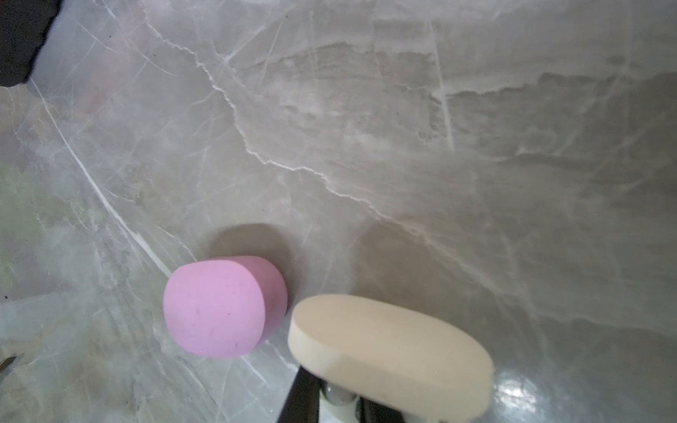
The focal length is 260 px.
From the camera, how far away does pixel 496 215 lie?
0.325 ft

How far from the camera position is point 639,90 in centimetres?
8.6

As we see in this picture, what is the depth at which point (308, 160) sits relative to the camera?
126mm

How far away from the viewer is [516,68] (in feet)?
0.32

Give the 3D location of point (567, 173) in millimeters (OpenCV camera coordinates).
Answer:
(81, -13, 92)

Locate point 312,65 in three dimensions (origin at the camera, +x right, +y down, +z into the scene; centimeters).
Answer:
(-1.3, -6.7, 12.6)

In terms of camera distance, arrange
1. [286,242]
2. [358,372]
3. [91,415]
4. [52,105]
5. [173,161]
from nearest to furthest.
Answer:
[358,372]
[286,242]
[173,161]
[91,415]
[52,105]

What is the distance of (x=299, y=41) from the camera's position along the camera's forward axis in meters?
0.13

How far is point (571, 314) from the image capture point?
0.297 ft

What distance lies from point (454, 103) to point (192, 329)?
14.5 centimetres

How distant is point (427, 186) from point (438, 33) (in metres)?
0.06

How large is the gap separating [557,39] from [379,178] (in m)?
0.08

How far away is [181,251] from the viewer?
153 millimetres

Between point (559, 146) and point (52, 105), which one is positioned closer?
point (559, 146)

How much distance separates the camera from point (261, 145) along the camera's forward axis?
135 mm

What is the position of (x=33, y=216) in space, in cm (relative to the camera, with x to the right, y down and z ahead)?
(-25.2, 0.4, 20.9)

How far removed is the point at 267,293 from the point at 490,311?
3.51 inches

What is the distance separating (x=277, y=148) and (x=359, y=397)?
0.348 feet

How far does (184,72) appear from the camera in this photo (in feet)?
0.51

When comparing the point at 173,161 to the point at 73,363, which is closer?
the point at 173,161

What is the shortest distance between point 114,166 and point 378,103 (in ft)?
0.60

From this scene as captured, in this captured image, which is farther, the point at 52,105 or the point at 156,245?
the point at 52,105

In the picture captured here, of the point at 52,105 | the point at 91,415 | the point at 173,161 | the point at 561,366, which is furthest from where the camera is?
the point at 52,105
